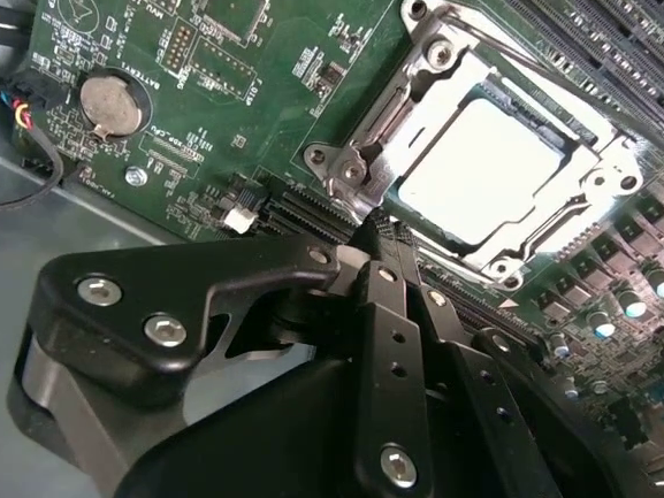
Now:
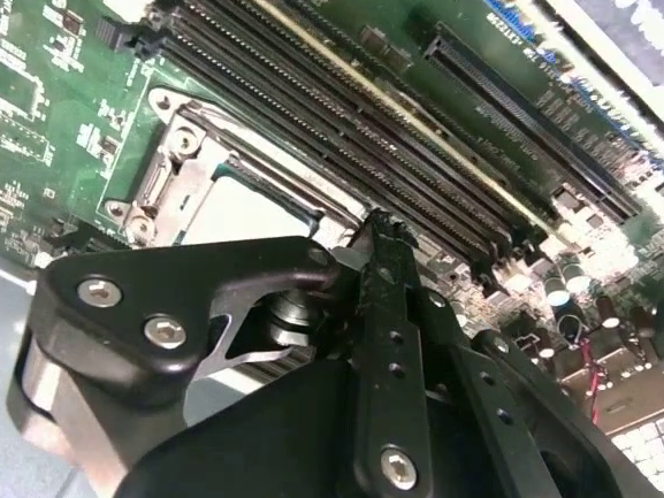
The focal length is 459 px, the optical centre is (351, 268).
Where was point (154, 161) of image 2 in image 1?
[391, 86]
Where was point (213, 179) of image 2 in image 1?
[461, 105]
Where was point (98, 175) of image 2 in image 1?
[306, 113]
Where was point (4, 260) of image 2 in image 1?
[160, 229]
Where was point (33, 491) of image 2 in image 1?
hidden
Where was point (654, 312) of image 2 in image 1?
out of view
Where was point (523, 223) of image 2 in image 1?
out of view
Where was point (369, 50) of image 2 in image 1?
out of view
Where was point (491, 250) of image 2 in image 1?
out of view
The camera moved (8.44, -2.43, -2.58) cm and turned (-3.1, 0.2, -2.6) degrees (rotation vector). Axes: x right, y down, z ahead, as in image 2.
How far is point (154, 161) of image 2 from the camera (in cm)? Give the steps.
In image 1: (391, 86)
Lens distortion: small
With the camera's turn undone = (391, 86) rotated by (3.1, -0.2, 2.6) degrees = (399, 59)
Shift in x = 399 - 154 = 245 px
Pixels from centre = 399 - 351 = 48 px
Depth = (focal length * move right - pixels from centre * move ahead) / shift = (459 * 8.44 - 48 * (-2.58)) / 245 = (3873.96 - (-123.84)) / 245 = 3997.8 / 245 = 16.3 cm
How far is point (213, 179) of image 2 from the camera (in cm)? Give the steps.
In image 1: (461, 105)
Lens distortion: small
With the camera's turn undone = (461, 105) rotated by (3.1, -0.2, 2.6) degrees = (470, 82)
Shift in x = 470 - 213 = 257 px
Pixels from centre = 470 - 351 = 119 px
Depth = (focal length * move right - pixels from centre * move ahead) / shift = (459 * 8.44 - 119 * (-2.58)) / 257 = (3873.96 - (-307.02)) / 257 = 4180.98 / 257 = 16.3 cm
